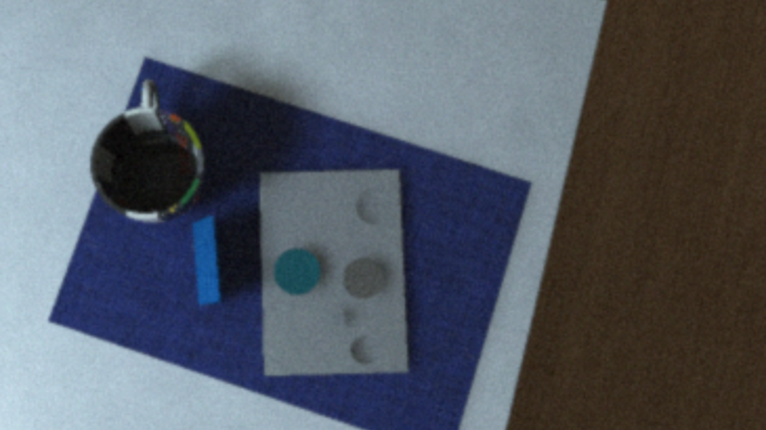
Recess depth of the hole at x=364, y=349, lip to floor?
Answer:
0.8 cm
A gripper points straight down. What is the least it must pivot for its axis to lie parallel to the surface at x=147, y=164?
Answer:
90 degrees
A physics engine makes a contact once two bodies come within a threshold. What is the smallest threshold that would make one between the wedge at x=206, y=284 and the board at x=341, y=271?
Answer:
3.7 cm
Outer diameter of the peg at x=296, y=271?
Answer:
4.3 cm
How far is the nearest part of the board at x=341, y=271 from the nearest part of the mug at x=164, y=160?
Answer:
5.2 cm
